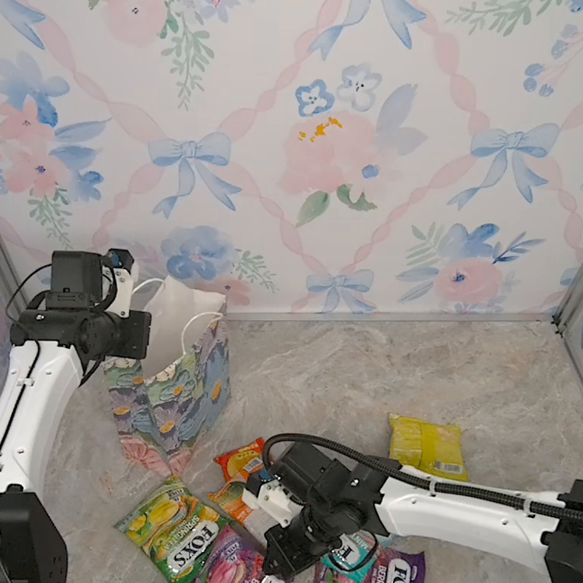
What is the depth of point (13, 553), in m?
0.461
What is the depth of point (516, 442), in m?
1.038
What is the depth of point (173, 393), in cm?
83.8
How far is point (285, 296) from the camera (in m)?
1.231
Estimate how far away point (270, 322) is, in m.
1.225
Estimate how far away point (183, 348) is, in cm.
80.6
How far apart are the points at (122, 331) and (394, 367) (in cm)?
60.6
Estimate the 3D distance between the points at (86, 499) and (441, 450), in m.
0.616
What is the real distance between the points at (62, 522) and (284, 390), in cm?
46.6
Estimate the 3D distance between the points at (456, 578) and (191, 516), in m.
0.428
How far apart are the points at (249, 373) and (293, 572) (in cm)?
49.6
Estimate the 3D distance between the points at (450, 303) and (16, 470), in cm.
102.4
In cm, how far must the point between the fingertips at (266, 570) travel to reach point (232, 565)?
5.0
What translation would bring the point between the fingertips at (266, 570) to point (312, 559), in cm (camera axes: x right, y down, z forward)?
6.1, -4.0, -7.2
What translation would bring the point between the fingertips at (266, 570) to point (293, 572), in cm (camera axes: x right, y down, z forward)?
3.4, -3.3, -10.0
